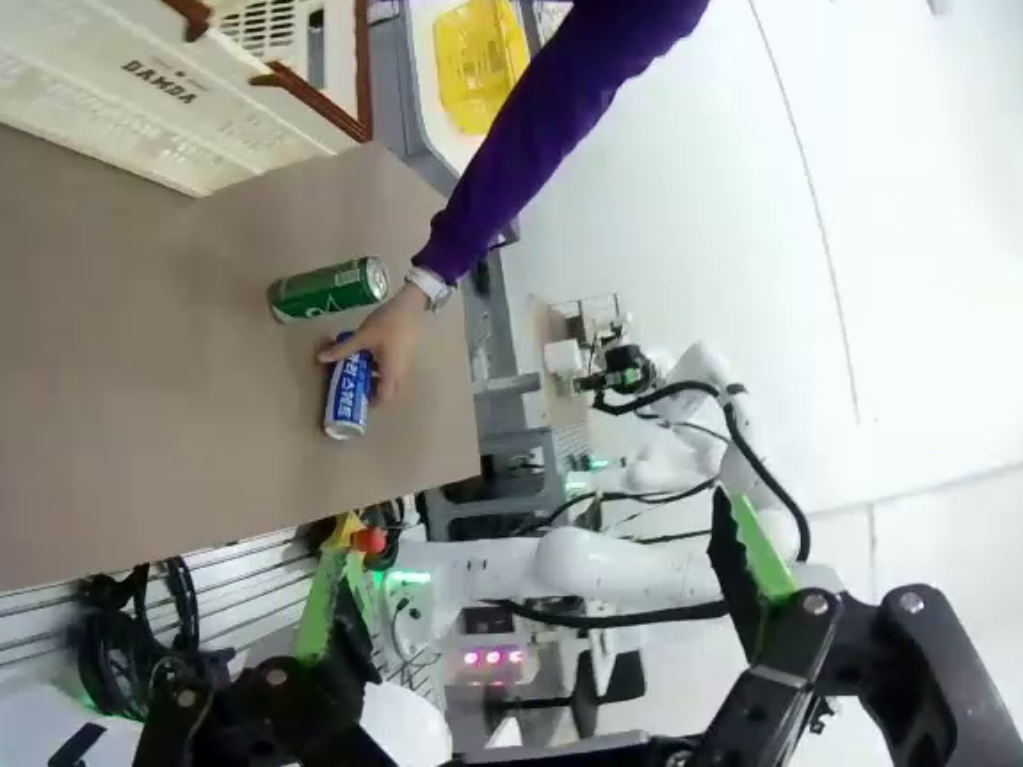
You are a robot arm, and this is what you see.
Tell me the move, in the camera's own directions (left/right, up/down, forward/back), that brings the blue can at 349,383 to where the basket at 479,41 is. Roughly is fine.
right: 13cm, up: 79cm, forward: 66cm
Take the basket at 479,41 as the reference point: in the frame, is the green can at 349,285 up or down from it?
down
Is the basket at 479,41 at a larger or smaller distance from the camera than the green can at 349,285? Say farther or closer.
farther
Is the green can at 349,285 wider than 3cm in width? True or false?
true
